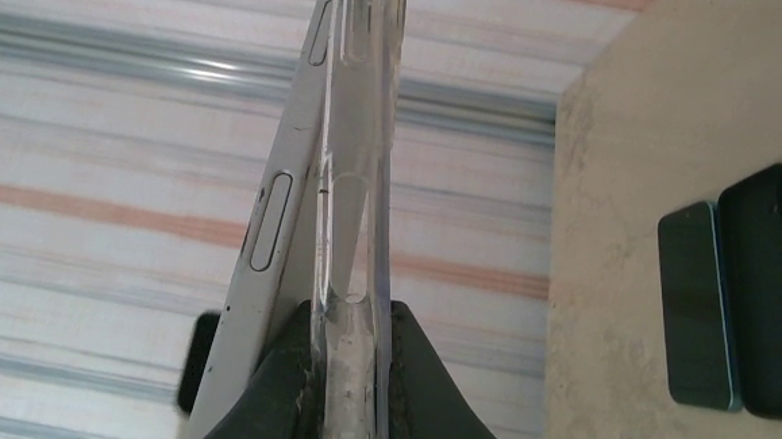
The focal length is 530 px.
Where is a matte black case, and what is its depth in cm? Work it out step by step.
Pixel: (750, 210)
Edges: (750, 177), (750, 411)
Span in pixels = 411 - 177 = 234 px
Actual span ≈ 15.1 cm
Depth = focal length × actual span / span in pixels = 530 × 15.1 / 234 = 34.2 cm
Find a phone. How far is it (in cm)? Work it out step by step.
Pixel: (702, 374)
Edges: (681, 209), (705, 407)
Span in pixels = √((705 - 681)² + (407 - 209)²) = 199 px
Actual span ≈ 14.4 cm
Depth = focal length × actual span / span in pixels = 530 × 14.4 / 199 = 38.4 cm
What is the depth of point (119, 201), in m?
0.790
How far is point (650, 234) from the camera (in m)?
0.485
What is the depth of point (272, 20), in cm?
72.8
